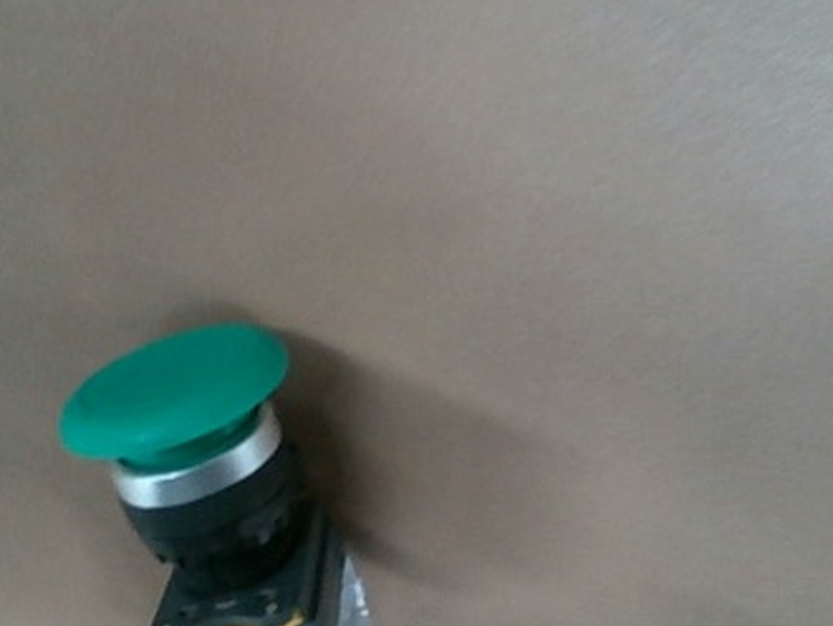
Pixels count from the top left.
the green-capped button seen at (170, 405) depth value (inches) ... 6.1
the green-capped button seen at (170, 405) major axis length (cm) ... 3.8
